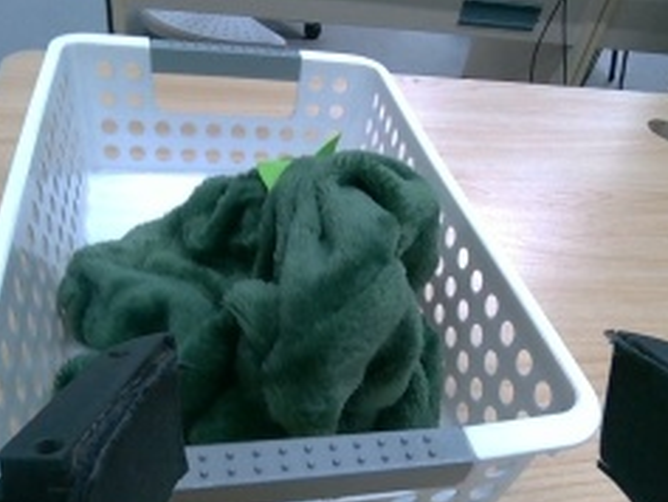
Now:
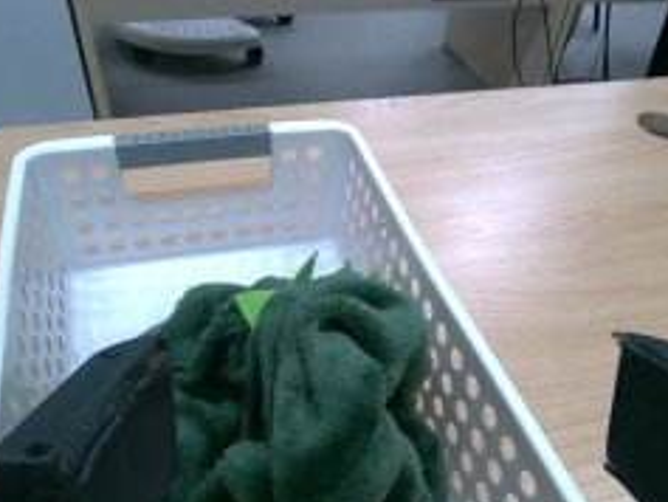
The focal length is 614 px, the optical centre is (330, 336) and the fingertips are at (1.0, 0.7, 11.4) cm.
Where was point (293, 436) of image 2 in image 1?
[304, 263]
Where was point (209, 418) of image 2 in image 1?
[217, 284]
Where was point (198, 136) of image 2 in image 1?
[231, 51]
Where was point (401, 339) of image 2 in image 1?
[416, 203]
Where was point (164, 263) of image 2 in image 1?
[181, 176]
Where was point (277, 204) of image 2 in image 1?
[298, 133]
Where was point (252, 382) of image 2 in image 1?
[266, 236]
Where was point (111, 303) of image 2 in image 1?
[125, 201]
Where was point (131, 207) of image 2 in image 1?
[156, 114]
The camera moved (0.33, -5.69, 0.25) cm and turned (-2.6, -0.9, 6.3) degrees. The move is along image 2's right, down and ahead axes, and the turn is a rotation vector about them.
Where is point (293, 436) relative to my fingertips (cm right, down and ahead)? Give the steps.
Match in image 1: (304, 263)
Lens distortion: small
Corrected for the turn = (304, 263) rotated by (2.6, 0.9, -6.3) degrees = (304, 237)
Parallax in y = 237 - 436 = -199 px
Pixels from centre = 237 - 336 = -99 px
Depth = (focal length * move down - pixels from centre * move ahead) / parallax = (614 * (-5.69) - (-99) * 0.25) / (-199) = (-3493.66 - (-24.75)) / (-199) = -3468.91 / (-199) = 17.4 cm
Right of the camera = (x - centre x) * depth / focal length = (293 - 330) * 17.4 / 614 = -1.0 cm
Down from the camera = (y - centre y) * depth / focal length = (436 - 336) * 17.4 / 614 = 2.8 cm
From the fingertips = (right, down, depth) - fingertips = (-1.0, 2.8, 17.4) - (1.0, 0.7, 11.4) = (-2.0, 2.1, 6.0) cm
If I closed now, would that point be between the fingertips? no
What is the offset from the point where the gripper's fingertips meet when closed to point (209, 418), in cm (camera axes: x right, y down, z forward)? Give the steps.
Match in image 1: (217, 284)
Lens distortion: small
Corrected for the turn = (217, 284) rotated by (2.6, 0.9, -6.3) degrees = (220, 268)
Parallax in y = 268 - 418 = -150 px
Pixels from centre = 268 - 336 = -68 px
Depth = (focal length * move down - pixels from centre * move ahead) / parallax = (614 * (-5.69) - (-68) * 0.25) / (-150) = (-3493.66 - (-17)) / (-150) = -3476.66 / (-150) = 23.2 cm
Right of the camera = (x - centre x) * depth / focal length = (209 - 330) * 23.2 / 614 = -4.6 cm
Down from the camera = (y - centre y) * depth / focal length = (418 - 336) * 23.2 / 614 = 3.1 cm
From the fingertips = (right, down, depth) - fingertips = (-4.6, 3.1, 23.2) - (1.0, 0.7, 11.4) = (-5.6, 2.4, 11.8) cm
If I closed now, would that point be between the fingertips? no
